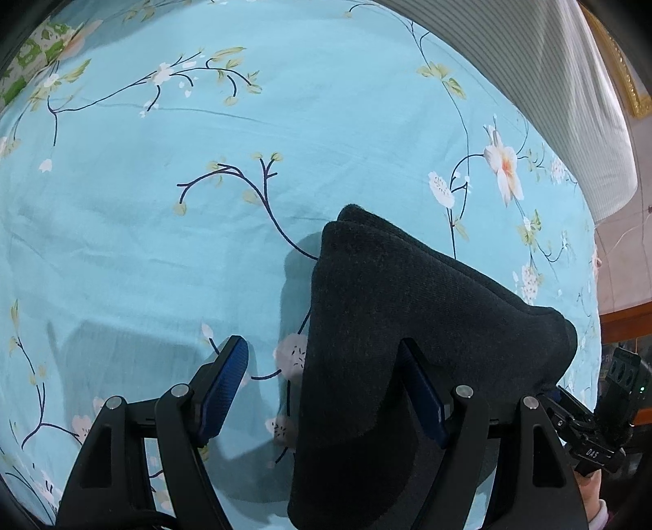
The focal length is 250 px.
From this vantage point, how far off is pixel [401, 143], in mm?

roughly 188 millimeters

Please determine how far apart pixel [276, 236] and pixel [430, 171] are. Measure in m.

roughly 0.152 meters

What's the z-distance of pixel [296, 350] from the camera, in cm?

roughly 13.9 centimeters

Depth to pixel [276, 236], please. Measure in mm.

roughly 143 millimeters

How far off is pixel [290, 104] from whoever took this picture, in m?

roughly 0.158 meters

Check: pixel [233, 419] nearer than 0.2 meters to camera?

yes

